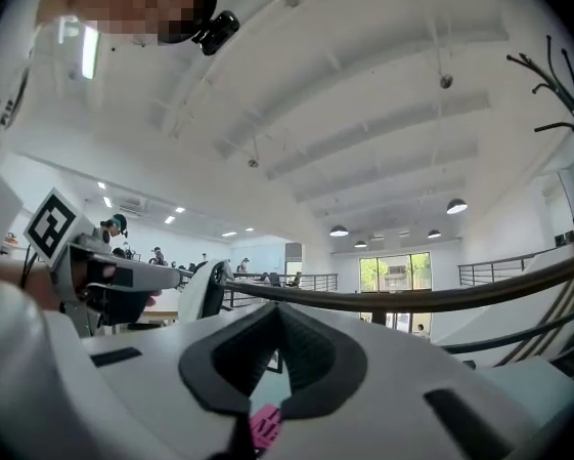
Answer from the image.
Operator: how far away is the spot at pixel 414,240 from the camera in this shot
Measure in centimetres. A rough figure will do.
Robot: 490 centimetres
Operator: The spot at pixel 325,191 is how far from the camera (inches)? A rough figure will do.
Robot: 182 inches
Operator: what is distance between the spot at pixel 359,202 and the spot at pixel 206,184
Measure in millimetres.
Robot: 4613 millimetres
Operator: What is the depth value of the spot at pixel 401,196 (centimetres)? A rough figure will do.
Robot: 413 centimetres
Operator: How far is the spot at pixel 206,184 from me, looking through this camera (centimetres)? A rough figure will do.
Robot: 296 centimetres
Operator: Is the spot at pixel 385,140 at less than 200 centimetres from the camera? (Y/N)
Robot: N
